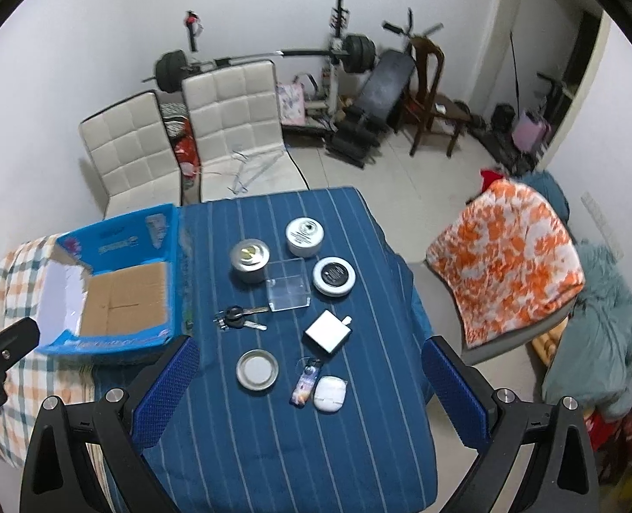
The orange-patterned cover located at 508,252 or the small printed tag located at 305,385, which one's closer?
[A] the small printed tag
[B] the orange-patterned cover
A
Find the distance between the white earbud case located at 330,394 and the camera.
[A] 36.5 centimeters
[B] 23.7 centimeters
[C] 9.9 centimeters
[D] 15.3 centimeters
A
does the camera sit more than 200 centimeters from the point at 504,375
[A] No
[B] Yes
A
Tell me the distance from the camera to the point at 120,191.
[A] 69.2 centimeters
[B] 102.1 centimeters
B
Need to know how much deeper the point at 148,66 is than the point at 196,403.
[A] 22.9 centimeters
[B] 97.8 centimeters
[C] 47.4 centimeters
B
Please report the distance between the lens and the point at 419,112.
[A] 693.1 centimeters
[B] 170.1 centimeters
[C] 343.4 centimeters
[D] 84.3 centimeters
B
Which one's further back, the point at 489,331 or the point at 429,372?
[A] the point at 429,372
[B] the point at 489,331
B
